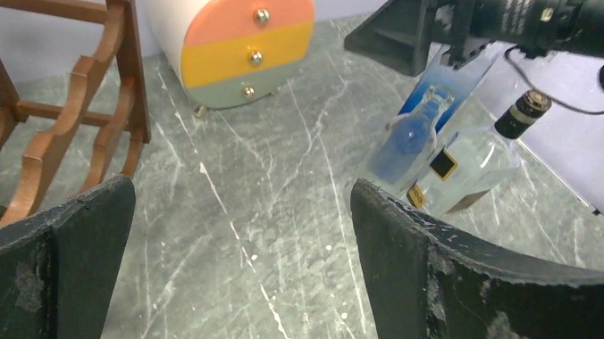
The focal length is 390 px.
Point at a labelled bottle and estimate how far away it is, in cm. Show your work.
Location: (477, 161)
Opposite edges: (462, 129), (500, 181)
Apparent size = √((500 - 462)² + (181 - 129)²) = 64 px
Real size ≈ 8.0 cm
Distance from the camera = focal length · real size / apparent size = 390 · 8.0 / 64 = 48.8 cm
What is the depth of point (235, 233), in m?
0.56
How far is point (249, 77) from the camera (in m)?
0.64
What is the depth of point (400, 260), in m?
0.10
